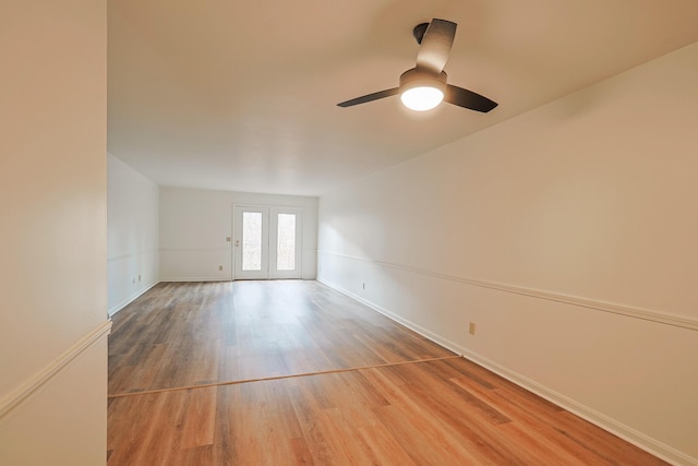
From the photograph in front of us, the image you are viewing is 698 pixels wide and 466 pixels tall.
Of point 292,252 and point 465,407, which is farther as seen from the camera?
point 292,252

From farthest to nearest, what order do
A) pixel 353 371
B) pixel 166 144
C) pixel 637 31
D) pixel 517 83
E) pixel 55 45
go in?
pixel 166 144 > pixel 353 371 > pixel 517 83 > pixel 637 31 > pixel 55 45

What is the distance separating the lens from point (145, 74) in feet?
6.97

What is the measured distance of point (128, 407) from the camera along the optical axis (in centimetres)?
216

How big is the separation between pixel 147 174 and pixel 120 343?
11.4 feet

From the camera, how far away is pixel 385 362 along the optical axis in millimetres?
3039

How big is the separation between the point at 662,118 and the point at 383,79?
1687mm

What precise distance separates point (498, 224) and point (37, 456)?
123 inches

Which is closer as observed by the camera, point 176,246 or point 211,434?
point 211,434

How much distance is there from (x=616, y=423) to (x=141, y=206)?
7.02m

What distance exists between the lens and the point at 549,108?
248cm

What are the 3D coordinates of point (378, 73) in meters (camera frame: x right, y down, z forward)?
(0.20, -1.05, 2.07)

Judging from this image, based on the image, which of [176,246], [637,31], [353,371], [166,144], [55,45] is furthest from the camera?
[176,246]

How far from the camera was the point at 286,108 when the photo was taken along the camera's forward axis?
2672 millimetres

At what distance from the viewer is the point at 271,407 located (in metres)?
2.22

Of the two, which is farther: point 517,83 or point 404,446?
point 517,83

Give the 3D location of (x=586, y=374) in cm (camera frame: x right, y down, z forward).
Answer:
(165, 99, 218)

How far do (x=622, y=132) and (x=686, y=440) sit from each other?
1.81m

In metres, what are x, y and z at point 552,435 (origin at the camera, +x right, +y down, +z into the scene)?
(1.28, 1.28, 1.97)

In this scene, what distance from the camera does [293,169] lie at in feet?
16.6

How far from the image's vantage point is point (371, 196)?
5.36 meters

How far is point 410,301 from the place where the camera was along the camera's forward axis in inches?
165

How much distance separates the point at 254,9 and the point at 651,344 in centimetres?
288
